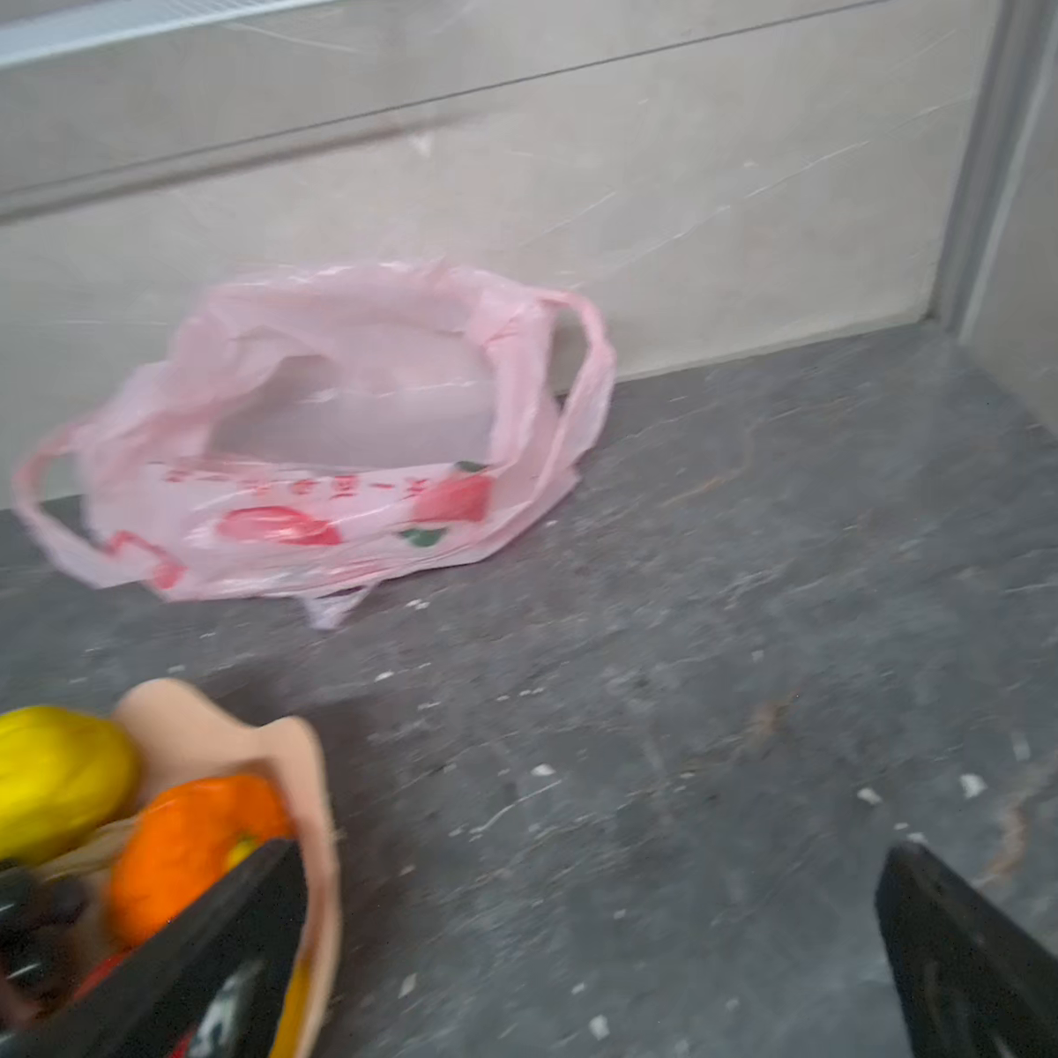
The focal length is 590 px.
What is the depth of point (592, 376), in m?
0.406
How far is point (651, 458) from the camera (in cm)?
47.7
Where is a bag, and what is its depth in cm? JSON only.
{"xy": [340, 443], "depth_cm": 55.7}
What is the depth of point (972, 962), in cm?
7.0
